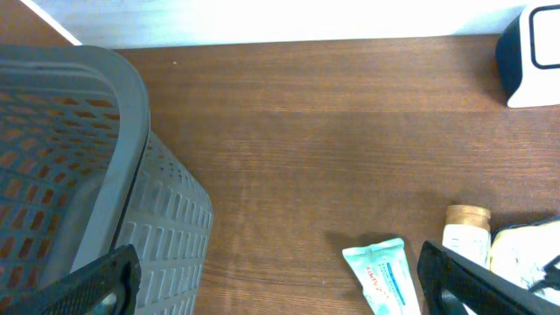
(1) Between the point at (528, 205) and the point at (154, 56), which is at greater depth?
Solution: the point at (154, 56)
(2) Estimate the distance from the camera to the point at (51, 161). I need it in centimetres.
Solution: 39.0cm
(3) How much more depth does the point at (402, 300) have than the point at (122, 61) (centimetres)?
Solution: 14.5cm
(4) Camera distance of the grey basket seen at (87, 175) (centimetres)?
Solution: 45.7cm
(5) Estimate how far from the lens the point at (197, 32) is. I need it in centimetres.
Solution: 54.5cm
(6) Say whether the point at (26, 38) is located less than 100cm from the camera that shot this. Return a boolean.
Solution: true
